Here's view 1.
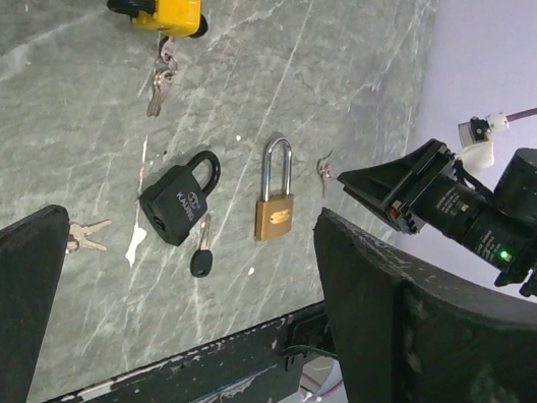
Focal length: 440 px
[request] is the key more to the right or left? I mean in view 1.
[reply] Left
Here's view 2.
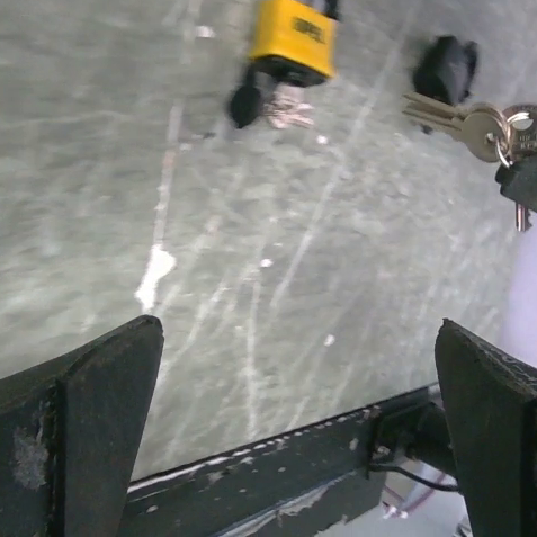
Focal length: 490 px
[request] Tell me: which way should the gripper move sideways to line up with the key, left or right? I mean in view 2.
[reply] Right
